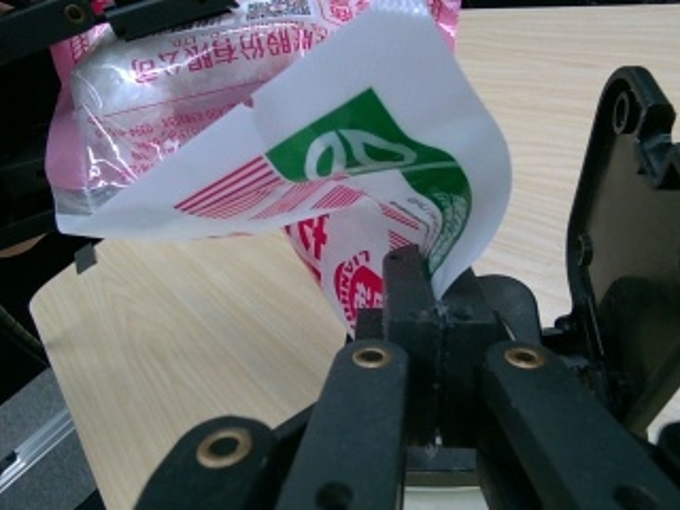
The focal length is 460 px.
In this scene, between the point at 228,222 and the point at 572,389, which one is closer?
the point at 572,389

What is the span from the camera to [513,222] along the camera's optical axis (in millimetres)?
299

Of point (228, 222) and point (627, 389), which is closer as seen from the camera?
point (627, 389)

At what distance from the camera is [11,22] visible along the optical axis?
14.6 cm

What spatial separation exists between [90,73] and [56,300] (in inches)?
15.12

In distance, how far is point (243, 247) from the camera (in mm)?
404

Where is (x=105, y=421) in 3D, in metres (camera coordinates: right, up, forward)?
(-0.159, -0.114, 0.328)

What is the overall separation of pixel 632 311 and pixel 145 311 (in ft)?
1.226

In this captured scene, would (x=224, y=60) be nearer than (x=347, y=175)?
No

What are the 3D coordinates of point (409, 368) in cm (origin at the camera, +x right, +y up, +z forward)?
(1.1, -1.7, 6.9)

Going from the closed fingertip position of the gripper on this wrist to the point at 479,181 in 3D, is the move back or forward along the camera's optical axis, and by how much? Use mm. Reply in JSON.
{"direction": "back", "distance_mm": 25}

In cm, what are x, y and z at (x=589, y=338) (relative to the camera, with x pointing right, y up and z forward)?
(7.6, -2.6, 13.4)

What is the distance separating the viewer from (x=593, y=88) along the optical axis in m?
0.362

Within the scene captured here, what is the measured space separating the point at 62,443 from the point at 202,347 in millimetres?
1212

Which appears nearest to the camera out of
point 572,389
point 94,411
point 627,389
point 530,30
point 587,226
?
point 572,389

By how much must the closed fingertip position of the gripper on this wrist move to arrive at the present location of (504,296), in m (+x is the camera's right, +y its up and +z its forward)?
(0.041, -0.009, 0.053)

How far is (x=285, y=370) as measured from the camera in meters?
0.293

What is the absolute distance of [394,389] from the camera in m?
0.064

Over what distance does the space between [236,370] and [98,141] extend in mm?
192

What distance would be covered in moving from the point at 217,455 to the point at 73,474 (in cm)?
140.1

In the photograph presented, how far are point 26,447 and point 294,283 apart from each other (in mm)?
1364

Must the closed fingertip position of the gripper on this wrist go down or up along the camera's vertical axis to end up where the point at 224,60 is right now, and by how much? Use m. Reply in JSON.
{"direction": "up", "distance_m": 0.069}

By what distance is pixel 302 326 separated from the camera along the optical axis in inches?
12.33

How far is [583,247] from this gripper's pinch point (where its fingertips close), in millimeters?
63

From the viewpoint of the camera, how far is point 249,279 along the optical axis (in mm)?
371

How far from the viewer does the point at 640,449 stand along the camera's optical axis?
0.050 metres

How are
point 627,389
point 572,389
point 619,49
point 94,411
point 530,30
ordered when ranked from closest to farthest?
point 572,389 → point 627,389 → point 94,411 → point 619,49 → point 530,30
